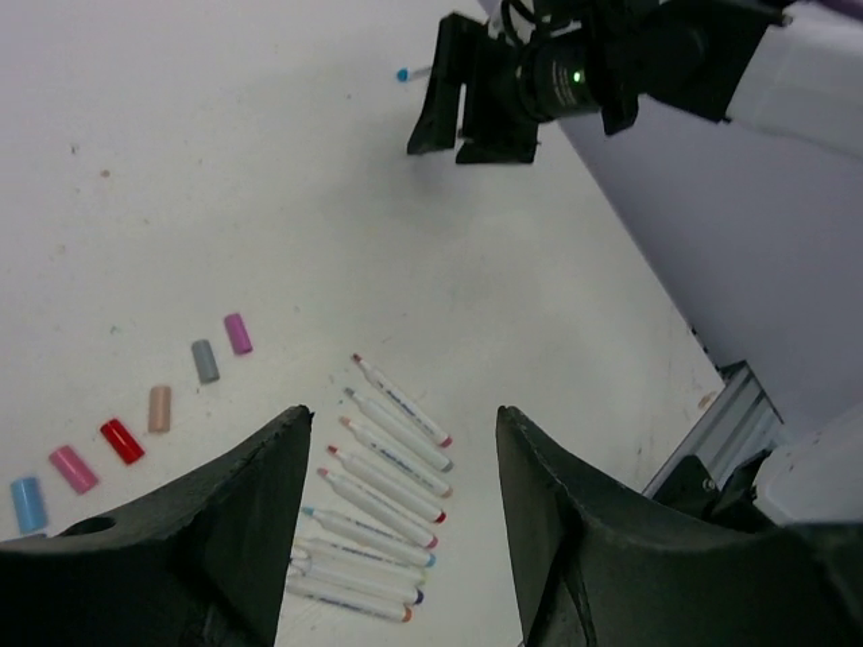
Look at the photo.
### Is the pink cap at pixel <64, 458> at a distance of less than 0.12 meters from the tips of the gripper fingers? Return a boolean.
false

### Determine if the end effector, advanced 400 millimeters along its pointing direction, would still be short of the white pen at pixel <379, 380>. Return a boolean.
false

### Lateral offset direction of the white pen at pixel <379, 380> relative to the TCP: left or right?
left

